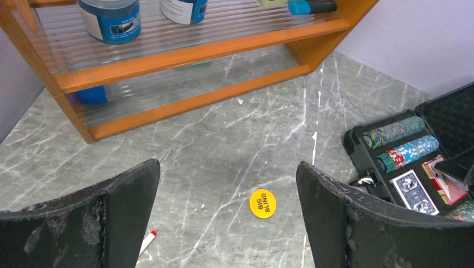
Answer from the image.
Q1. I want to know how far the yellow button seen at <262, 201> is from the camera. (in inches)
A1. 16.7in

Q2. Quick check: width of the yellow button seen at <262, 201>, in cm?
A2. 4.9cm

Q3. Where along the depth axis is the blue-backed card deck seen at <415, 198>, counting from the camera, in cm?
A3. 45.9cm

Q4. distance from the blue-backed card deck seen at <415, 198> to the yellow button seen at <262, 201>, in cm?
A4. 30.1cm

